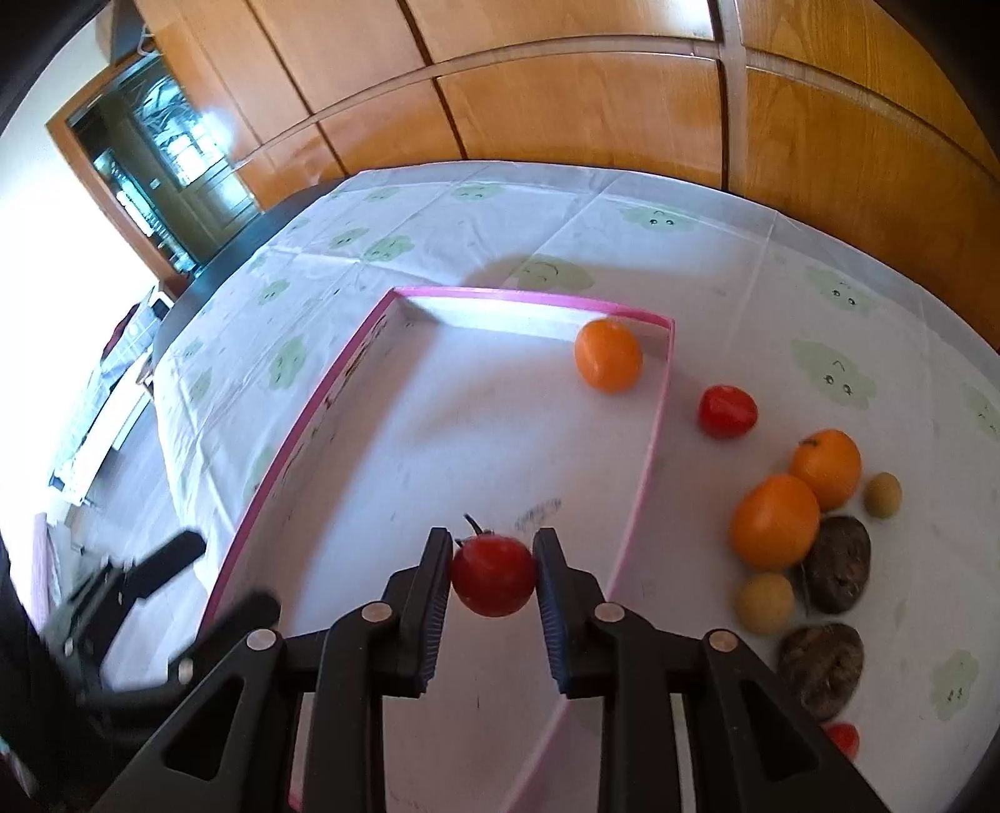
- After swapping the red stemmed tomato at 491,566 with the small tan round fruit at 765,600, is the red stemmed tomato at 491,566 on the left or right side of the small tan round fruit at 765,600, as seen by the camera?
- Right
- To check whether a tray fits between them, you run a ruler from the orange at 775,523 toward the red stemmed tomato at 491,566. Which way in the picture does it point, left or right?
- Left
